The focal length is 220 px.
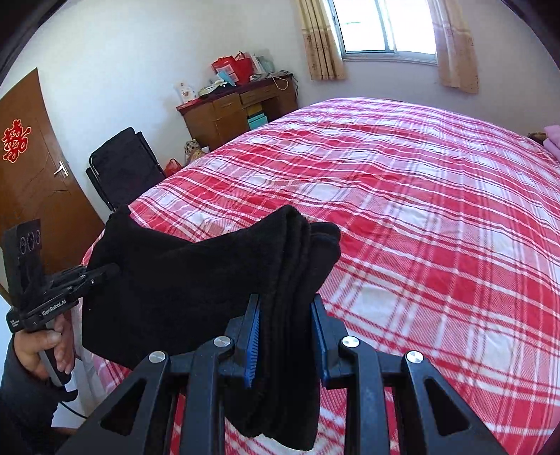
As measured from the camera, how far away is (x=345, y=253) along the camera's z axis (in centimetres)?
28.9

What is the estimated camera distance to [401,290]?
0.227 m

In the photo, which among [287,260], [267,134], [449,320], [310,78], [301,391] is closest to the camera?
[301,391]

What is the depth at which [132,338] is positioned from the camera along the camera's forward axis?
0.148 metres

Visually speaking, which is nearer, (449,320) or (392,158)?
(449,320)

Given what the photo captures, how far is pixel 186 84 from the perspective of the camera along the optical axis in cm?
171.1

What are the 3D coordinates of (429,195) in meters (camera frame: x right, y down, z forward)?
(0.287, -0.067, 0.346)

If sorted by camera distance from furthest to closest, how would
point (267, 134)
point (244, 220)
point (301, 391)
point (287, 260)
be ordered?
point (267, 134) > point (244, 220) > point (287, 260) > point (301, 391)

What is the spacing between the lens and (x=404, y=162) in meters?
0.453

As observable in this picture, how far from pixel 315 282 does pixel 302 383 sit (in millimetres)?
61

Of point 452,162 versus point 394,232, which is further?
point 452,162

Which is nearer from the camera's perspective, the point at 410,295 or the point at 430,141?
the point at 410,295

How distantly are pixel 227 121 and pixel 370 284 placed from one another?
6.131ft

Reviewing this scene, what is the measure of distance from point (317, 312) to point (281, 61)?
2913 mm

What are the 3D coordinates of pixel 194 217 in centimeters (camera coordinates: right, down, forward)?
(-17.6, -2.2, 42.9)

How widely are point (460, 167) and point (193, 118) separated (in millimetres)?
2162

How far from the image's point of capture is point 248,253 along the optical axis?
0.502ft

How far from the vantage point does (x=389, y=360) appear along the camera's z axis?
0.207 feet

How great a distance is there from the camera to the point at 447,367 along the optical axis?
0.458 ft

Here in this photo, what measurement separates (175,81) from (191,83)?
6.95 inches

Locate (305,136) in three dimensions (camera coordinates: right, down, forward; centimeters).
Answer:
(8.2, -30.1, 67.5)

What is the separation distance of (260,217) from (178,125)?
6.661 feet

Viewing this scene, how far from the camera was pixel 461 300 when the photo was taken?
0.619 feet
